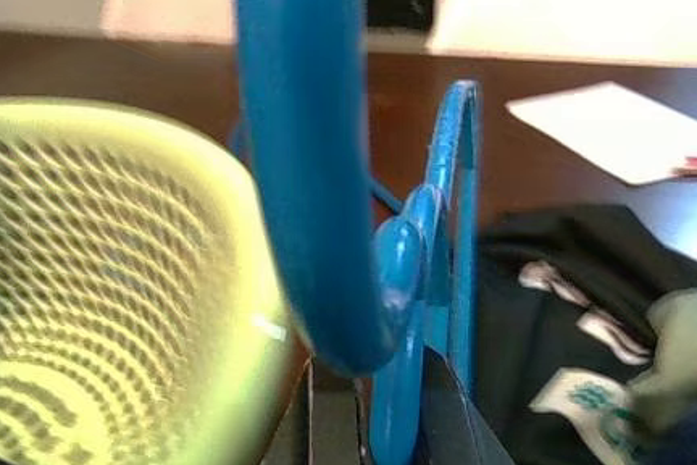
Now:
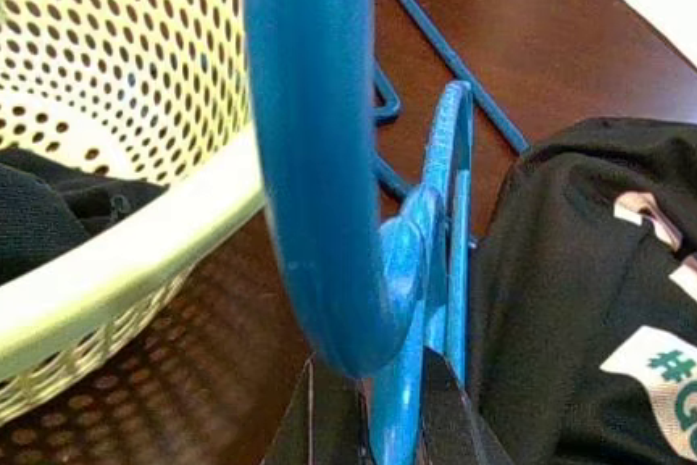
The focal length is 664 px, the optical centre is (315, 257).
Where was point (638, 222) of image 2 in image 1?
[543, 288]
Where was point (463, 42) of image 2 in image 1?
[384, 173]
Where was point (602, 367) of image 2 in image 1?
[529, 408]
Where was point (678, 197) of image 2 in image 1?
[575, 262]
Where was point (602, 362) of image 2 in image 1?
[528, 404]
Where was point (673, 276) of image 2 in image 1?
[581, 325]
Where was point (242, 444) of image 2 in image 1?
out of view
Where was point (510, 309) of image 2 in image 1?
hidden
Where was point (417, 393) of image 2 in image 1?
on the gripper
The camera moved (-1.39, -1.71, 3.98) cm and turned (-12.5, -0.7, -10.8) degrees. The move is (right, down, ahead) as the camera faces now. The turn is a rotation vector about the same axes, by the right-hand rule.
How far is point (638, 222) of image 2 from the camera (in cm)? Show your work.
Same point in image 1: (543, 288)
Lens distortion: small
Without the rotation = (543, 288) rotated by (12.5, 0.7, 10.8) degrees = (557, 187)
Shift in x = 557 - 638 = -81 px
Pixels from centre = 557 - 315 = 242 px
Depth = (focal length · move right - pixels from centre · move ahead) / shift = (664 · (-1.39) - 242 · 3.98) / (-81) = (-922.96 - 963.16) / (-81) = -1886.12 / (-81) = 23.3 cm
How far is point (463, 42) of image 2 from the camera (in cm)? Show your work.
Same point in image 1: (384, 173)
Lens distortion: small
Without the rotation = (384, 173) rotated by (12.5, 0.7, 10.8) degrees = (425, 36)
Shift in x = 425 - 463 = -38 px
Pixels from centre = 425 - 315 = 110 px
Depth = (focal length · move right - pixels from centre · move ahead) / shift = (664 · (-1.39) - 110 · 3.98) / (-38) = (-922.96 - 437.8) / (-38) = -1360.76 / (-38) = 35.8 cm
